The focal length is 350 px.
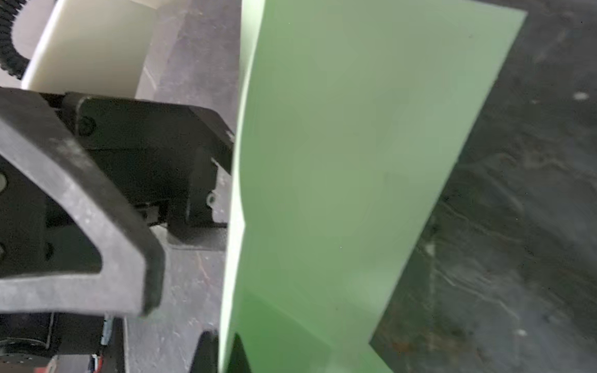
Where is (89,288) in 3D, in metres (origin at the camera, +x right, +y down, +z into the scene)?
(-0.050, 0.023, 0.078)

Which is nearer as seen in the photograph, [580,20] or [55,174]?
[55,174]

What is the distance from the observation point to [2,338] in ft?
1.066

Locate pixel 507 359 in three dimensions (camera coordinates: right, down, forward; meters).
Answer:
(0.065, 0.051, 0.136)

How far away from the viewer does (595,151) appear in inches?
5.05

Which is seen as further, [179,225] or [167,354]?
[167,354]

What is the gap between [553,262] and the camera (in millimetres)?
131

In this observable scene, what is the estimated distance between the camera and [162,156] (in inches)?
5.91

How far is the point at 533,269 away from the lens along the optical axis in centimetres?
13.5

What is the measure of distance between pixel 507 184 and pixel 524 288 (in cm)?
3.3

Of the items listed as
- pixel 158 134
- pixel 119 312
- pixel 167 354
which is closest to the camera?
pixel 119 312

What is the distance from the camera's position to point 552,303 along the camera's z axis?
0.427 ft

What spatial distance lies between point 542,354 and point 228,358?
101mm

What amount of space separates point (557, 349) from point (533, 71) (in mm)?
85

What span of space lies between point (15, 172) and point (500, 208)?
0.165 metres

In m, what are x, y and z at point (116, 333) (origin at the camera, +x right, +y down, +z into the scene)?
(-0.225, 0.170, 0.407)

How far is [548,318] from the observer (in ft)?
0.428

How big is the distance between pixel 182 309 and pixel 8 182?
241 millimetres

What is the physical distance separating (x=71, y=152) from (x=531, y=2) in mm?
170

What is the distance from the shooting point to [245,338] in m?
0.100

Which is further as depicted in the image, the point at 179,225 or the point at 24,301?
the point at 179,225

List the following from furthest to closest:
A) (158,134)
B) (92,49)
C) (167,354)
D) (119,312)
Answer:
(167,354) > (158,134) > (92,49) > (119,312)

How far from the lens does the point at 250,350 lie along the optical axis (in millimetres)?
101
